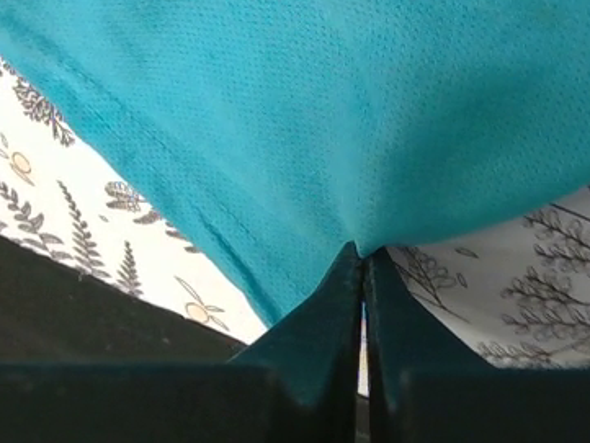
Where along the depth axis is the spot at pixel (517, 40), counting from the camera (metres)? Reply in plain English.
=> The spot at pixel (517, 40) sits 0.104 metres from the camera.
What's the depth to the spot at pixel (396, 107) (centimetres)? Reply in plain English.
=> Looking through the camera, the spot at pixel (396, 107) is about 12.0 centimetres away.
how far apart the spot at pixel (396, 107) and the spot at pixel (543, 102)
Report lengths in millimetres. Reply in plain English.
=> A string stretched from the spot at pixel (396, 107) to the spot at pixel (543, 102) would measure 27 millimetres.
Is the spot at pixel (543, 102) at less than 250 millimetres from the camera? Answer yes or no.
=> Yes.
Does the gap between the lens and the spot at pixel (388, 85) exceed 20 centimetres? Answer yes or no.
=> No.
